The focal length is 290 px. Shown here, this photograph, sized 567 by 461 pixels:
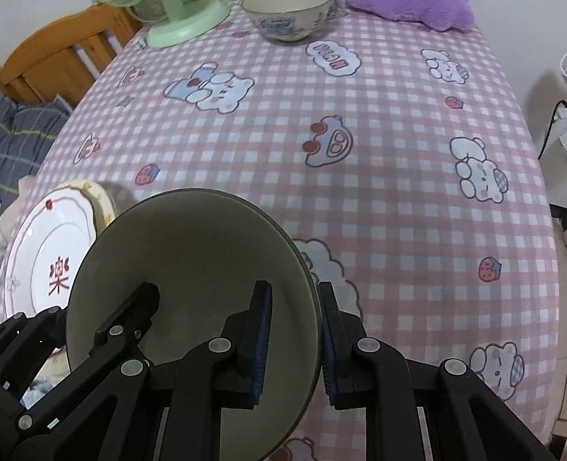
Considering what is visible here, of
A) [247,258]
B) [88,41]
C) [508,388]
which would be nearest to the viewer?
[247,258]

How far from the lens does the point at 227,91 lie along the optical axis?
32.0 cm

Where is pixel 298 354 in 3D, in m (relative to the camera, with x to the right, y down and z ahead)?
(0.005, 0.045, 0.096)

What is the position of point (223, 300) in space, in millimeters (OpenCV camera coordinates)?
(-32, 37, 147)

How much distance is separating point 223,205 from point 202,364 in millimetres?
70

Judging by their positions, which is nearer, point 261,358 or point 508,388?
point 261,358

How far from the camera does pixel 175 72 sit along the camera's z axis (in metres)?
0.361

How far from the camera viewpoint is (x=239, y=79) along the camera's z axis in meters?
0.326

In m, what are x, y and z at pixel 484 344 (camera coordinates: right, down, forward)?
(0.161, 0.094, 0.175)

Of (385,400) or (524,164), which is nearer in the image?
(385,400)

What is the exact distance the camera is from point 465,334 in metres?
0.182

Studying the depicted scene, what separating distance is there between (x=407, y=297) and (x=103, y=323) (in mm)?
203

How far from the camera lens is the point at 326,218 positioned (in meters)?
0.238

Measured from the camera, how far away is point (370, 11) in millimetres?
368

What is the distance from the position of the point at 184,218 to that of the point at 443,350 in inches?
8.01

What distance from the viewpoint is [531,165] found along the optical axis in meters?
0.224

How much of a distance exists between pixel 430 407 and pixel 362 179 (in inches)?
8.24

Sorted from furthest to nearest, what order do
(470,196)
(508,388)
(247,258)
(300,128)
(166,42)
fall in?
(166,42) → (300,128) → (470,196) → (508,388) → (247,258)

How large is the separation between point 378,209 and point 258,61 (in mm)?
263

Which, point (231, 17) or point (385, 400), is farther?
point (231, 17)

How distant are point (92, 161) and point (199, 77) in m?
0.188

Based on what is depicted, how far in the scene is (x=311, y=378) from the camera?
3.31 inches

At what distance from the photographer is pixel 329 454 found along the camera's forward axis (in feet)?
0.537
